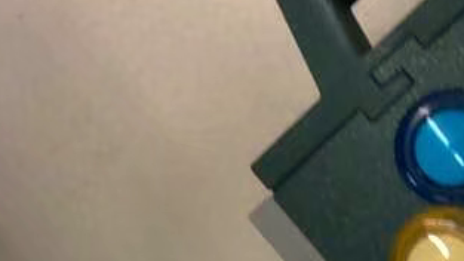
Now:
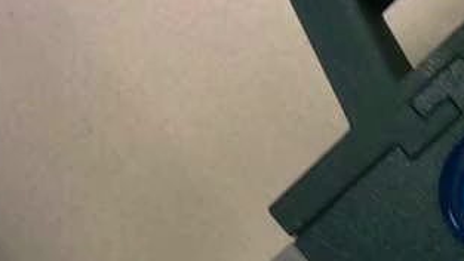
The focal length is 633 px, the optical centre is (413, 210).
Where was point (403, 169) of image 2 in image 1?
[365, 130]
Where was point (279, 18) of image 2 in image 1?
[261, 16]
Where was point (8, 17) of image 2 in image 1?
[16, 19]
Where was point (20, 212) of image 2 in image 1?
[19, 197]
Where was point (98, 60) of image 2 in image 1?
[98, 57]
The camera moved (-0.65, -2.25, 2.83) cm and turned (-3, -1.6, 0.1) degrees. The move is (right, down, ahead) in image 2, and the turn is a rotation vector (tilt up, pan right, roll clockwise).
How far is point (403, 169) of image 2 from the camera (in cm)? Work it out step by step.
In image 1: (365, 130)
Lens distortion: small
With the camera's turn undone = (365, 130) rotated by (3, 1.6, -0.1) degrees = (382, 96)
Shift in y = 96 - 169 = -73 px
Pixels from centre = 96 - 210 = -114 px
Depth = (focal length × move down - pixels from centre × move ahead) / shift = (633 × (-2.25) - (-114) × 2.83) / (-73) = (-1424.25 - (-322.62)) / (-73) = -1101.63 / (-73) = 15.1 cm
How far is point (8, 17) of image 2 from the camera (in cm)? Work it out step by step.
In image 1: (16, 19)
Lens distortion: too large to triangulate
Depth by eye ≈ 26.4 cm
